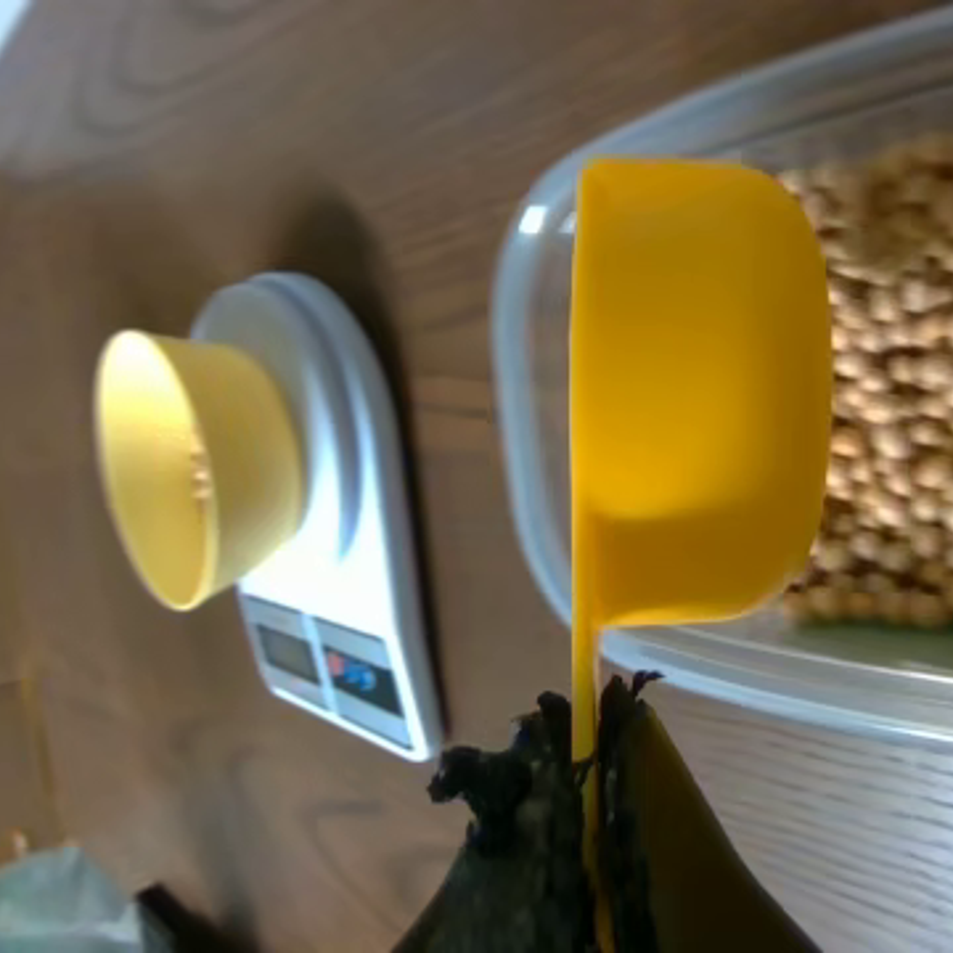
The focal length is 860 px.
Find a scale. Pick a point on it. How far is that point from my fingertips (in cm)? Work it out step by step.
Where the fingertips would meet: pixel (561, 787), depth ≈ 9.5 cm
Scale: pixel (334, 610), depth ≈ 39.2 cm
Forward = object depth − fingertip depth = 39.2 − 9.5 = 29.7 cm
Right of the fingertips ≈ -10.4 cm
Down from the fingertips ≈ 2.8 cm
Straight-line distance = √(forward² + right² + down²) = √(29.7² + (-10.4)² + 2.8²) = 31.6 cm
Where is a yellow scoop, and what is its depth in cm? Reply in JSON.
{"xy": [697, 266], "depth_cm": 9.9}
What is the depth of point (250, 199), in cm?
43.3
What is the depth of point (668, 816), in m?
0.070
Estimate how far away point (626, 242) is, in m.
0.098
